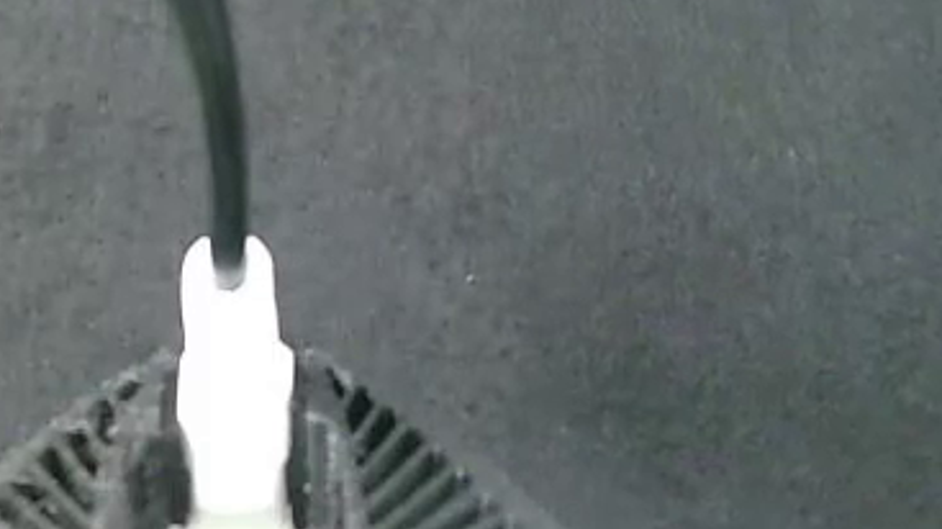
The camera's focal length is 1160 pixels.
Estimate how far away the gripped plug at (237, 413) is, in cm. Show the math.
Physical size ~ 1.2 cm
Endpoints: (178, 413), (291, 413)
Apparent size = 291 - 178 = 113 px
Depth = focal length * physical size / apparent size = 1160 * 1.2 / 113 = 12.3 cm
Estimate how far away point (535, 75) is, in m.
0.223
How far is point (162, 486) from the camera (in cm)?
11.9
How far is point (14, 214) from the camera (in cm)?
22.5
